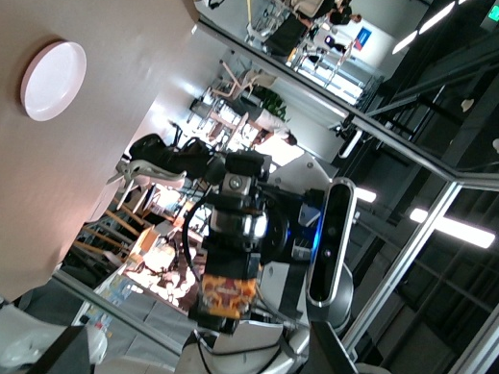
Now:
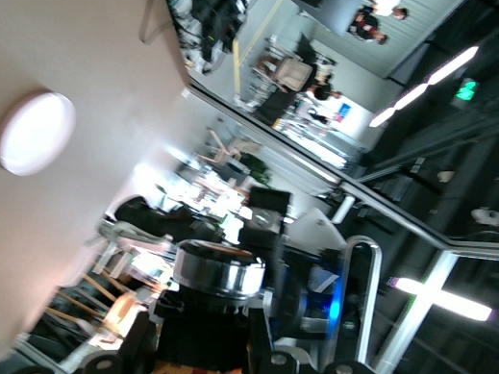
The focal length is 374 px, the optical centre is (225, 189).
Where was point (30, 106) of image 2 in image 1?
[47, 55]
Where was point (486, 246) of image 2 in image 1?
[491, 177]
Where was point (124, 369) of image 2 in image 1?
on the gripper
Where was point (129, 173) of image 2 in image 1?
[143, 113]
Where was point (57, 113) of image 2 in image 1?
[71, 61]
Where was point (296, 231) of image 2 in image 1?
[290, 170]
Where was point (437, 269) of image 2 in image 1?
[443, 199]
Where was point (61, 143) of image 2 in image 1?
[77, 89]
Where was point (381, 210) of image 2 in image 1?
[390, 143]
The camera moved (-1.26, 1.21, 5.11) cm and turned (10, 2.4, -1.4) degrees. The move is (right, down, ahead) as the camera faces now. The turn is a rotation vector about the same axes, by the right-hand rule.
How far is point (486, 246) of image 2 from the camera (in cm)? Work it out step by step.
Same point in image 1: (491, 177)
Lens distortion: small
Without the rotation = (491, 177) rotated by (-10, -2.4, 1.4) degrees = (470, 248)
Shift in x = 470 - 486 = -16 px
Pixels from centre = 470 - 225 = 245 px
Depth = (focal length * move right - pixels from centre * move ahead) / shift = (374 * (-1.26) - 245 * 5.11) / (-16) = (-471.24 - 1251.95) / (-16) = -1723.19 / (-16) = 107.7 cm
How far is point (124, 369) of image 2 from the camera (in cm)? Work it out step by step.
Same point in image 1: it moves with the camera, so can't triangulate
Depth: about 11.7 cm
